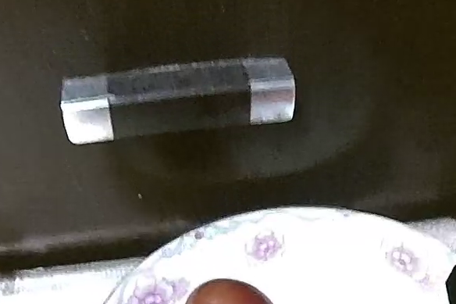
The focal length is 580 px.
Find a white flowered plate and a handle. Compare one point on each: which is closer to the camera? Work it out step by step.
White flowered plate: at (355, 285), depth ~ 25.8 cm
Handle: at (234, 91), depth ~ 21.4 cm
Depths: 21.4 < 25.8
Closer to the camera: handle
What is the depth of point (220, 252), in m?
0.258
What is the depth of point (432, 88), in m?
0.247
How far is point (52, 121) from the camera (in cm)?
23.0
